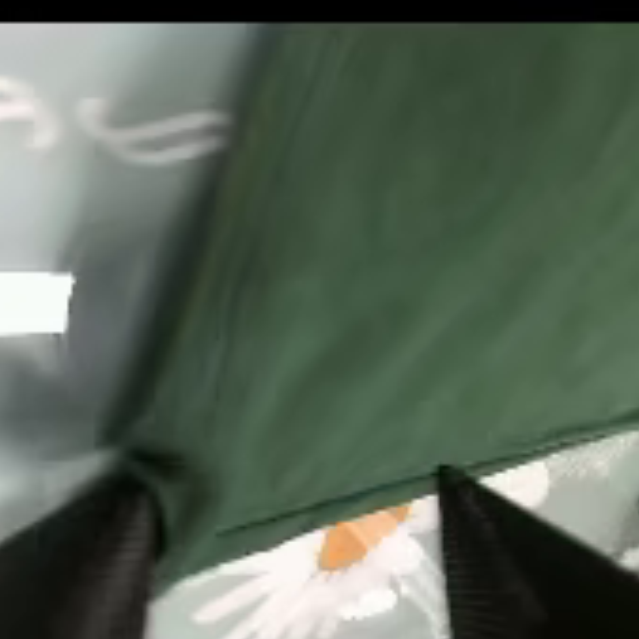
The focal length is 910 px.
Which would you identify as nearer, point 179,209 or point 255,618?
point 179,209

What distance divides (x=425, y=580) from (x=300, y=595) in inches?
2.88

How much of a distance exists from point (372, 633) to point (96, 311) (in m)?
0.22

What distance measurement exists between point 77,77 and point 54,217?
0.80 inches

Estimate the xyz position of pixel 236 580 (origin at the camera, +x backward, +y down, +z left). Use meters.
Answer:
(-0.229, 0.067, 0.021)

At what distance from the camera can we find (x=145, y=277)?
14.4cm

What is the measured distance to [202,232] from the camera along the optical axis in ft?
0.48

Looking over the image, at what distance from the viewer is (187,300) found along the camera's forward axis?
153mm

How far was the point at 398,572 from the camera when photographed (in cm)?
29.6

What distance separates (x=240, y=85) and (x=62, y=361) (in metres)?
0.05

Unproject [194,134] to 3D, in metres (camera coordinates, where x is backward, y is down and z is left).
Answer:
(-0.132, -0.027, 0.018)

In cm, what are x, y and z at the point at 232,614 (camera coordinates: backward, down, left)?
(-24.1, 7.9, 2.3)

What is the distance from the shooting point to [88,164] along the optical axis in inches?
4.86

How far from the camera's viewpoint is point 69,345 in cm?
14.3

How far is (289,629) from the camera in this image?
27.0cm

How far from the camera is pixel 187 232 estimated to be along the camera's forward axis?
143 millimetres

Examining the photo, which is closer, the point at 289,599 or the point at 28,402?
the point at 28,402

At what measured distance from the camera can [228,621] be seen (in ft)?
0.79

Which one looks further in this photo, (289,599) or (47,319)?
(289,599)
